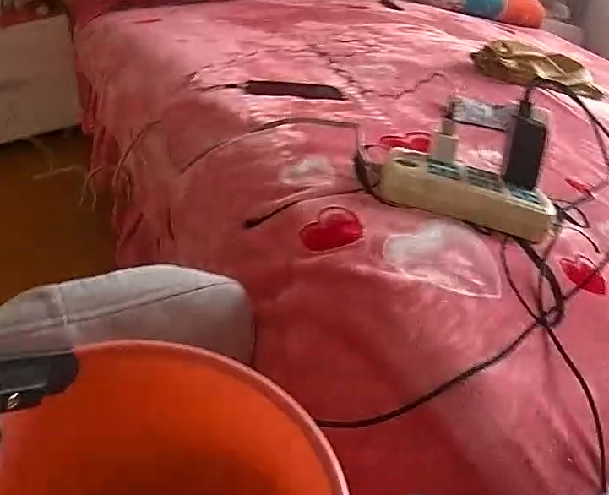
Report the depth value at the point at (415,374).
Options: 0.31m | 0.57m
0.31m
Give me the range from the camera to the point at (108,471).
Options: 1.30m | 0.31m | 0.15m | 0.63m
0.31m
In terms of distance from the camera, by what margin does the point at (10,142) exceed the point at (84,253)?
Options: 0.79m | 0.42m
0.42m
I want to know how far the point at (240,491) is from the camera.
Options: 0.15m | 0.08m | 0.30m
0.30m
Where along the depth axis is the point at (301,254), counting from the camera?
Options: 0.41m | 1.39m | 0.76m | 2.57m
0.41m
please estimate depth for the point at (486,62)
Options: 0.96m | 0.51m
0.96m
